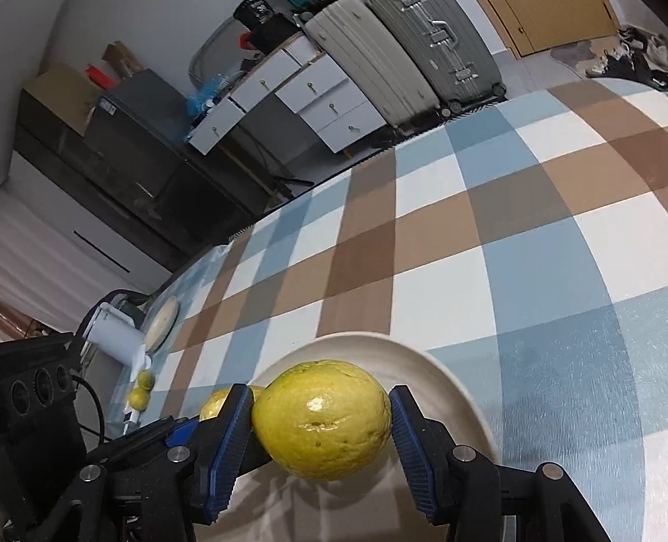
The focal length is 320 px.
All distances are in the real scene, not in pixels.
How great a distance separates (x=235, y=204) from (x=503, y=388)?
2.26 m

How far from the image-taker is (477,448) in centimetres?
10.1

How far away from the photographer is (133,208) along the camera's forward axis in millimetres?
2358

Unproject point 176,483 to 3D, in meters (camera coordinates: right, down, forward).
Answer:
(-0.038, 0.050, 0.055)

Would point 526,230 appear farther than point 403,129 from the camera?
No

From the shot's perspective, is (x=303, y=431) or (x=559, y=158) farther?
(x=559, y=158)

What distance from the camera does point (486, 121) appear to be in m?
0.29

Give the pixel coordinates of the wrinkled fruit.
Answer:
(216,406)

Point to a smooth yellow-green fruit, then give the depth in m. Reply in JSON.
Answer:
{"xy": [321, 424], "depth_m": 0.093}

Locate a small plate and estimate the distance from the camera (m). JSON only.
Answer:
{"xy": [162, 321], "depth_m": 0.895}

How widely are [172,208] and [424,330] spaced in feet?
8.47

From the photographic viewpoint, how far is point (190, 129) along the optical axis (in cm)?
189.9

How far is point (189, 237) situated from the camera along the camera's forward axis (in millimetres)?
2559

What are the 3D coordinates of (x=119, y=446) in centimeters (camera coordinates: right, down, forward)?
(-10.9, 8.4, 11.3)

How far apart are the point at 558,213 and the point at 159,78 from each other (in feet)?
8.78

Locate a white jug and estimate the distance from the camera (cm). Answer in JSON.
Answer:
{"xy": [116, 337], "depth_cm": 96.0}

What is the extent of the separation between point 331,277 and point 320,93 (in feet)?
5.37

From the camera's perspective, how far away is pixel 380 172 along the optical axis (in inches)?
14.16

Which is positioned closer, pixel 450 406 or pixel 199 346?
pixel 450 406

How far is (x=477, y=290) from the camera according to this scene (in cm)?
17.6

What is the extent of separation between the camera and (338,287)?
0.27m
